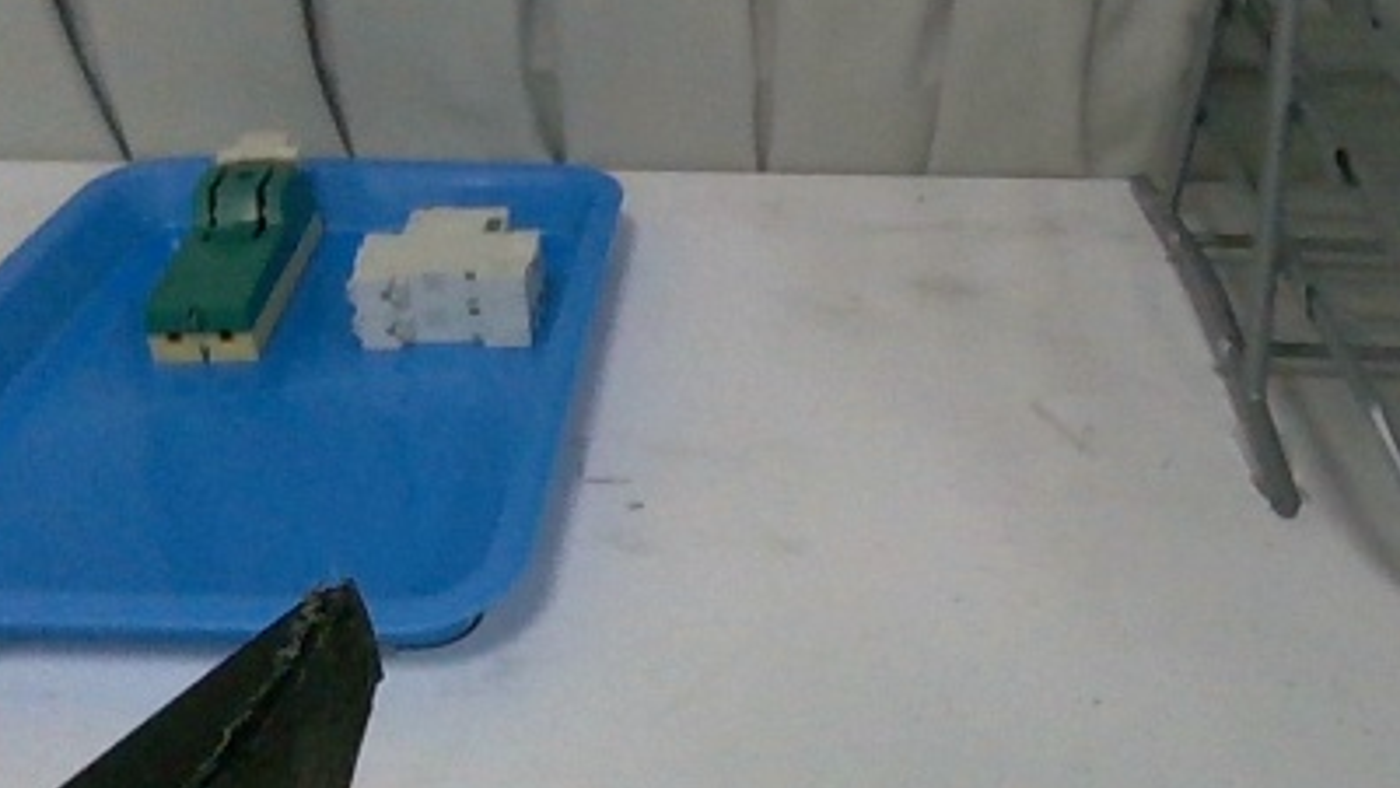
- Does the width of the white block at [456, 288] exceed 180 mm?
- no
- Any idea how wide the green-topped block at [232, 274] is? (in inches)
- approx. 2.0 in
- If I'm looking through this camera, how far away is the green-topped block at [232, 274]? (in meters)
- approx. 0.603 m
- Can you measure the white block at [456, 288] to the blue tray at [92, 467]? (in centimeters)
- approx. 15.7 cm
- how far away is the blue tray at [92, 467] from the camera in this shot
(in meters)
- approx. 0.541 m
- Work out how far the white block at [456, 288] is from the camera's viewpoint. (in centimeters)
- approx. 59.0 cm
